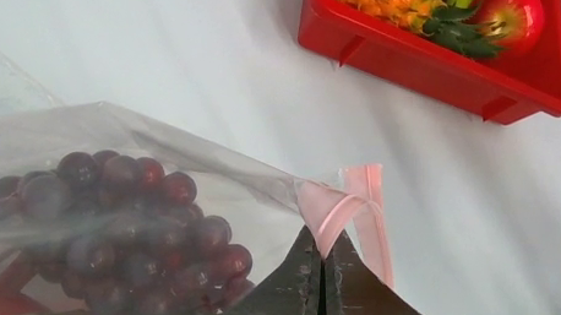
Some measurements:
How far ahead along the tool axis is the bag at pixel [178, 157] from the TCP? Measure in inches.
5.8 in from the fingertips.

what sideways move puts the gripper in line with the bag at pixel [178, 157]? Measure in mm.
Probably 105 mm to the left.

